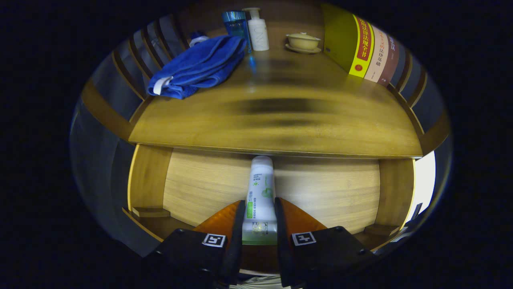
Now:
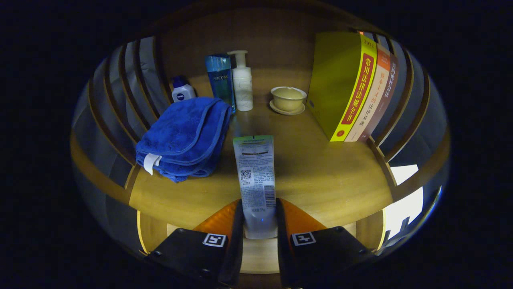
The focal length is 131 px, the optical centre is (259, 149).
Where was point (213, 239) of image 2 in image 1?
on the gripper
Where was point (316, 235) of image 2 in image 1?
on the gripper
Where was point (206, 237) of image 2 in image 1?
on the gripper
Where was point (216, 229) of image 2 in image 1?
on the gripper
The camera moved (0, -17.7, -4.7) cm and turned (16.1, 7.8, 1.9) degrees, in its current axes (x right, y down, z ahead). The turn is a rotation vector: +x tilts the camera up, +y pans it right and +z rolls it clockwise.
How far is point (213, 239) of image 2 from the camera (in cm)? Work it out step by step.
In image 1: it moves with the camera, so can't triangulate
Depth by eye ≈ 5.8 cm
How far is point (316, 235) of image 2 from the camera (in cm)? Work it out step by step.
In image 1: it moves with the camera, so can't triangulate
Depth by eye ≈ 5.9 cm
